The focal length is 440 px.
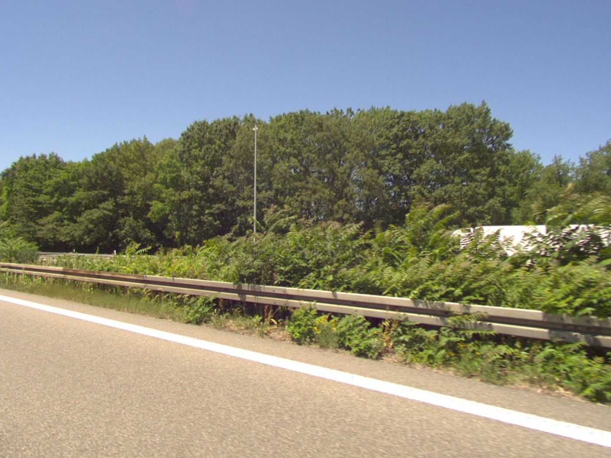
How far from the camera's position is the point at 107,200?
7256 centimetres

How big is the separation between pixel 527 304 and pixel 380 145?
57.5 metres

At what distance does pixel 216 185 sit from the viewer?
60237mm

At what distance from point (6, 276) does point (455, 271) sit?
14759 millimetres

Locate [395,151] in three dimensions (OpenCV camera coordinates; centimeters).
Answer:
(1196, -1013, 6016)

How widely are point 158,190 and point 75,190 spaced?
2023 centimetres

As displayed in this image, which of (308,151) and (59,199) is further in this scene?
(59,199)

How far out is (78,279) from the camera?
1106 centimetres

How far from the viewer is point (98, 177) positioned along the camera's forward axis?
6887cm

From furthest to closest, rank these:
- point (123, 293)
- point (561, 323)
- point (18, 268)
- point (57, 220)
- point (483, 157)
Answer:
point (57, 220) → point (483, 157) → point (18, 268) → point (123, 293) → point (561, 323)

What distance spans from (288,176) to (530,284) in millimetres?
54283

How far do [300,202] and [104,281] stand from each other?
175 ft

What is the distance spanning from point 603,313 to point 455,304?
1427 mm

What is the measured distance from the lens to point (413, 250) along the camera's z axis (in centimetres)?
728

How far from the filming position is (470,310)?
17.5ft

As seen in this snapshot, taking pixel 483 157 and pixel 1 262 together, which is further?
pixel 483 157

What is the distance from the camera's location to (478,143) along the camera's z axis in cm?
5990

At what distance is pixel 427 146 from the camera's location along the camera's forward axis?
59.5 metres

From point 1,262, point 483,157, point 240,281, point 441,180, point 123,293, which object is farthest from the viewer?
point 483,157

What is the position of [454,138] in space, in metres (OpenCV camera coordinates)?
(18.81, -11.18, 57.52)

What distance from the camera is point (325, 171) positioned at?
58.7 meters

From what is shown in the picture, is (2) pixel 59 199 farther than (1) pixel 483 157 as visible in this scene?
Yes

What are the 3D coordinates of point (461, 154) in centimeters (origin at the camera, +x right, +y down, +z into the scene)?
(1965, -922, 5735)
